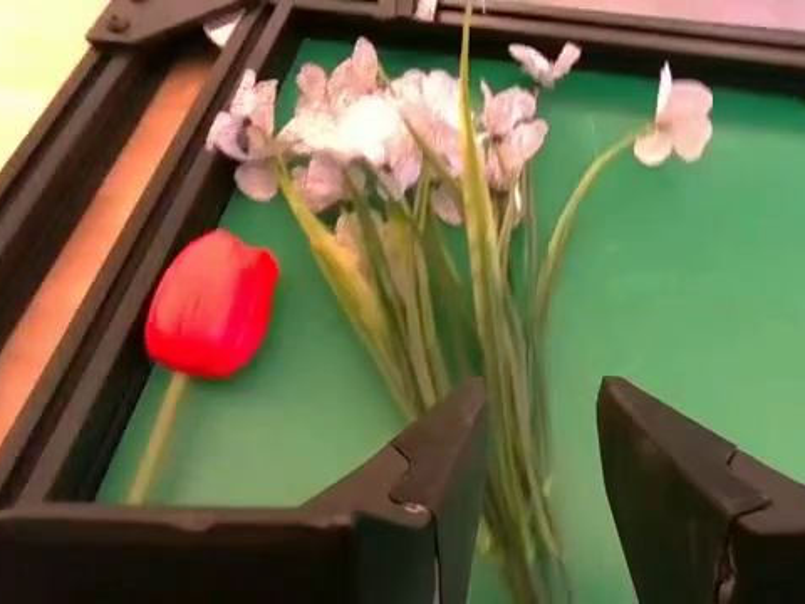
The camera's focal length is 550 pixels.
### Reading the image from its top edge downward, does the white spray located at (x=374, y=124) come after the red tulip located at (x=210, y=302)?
No

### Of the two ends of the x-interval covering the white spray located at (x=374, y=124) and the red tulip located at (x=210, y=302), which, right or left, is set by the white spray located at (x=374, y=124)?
Right

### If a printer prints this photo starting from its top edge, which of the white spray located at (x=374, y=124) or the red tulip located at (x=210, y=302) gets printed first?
The white spray

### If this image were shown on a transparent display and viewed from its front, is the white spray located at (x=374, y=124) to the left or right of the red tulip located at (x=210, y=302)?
Right

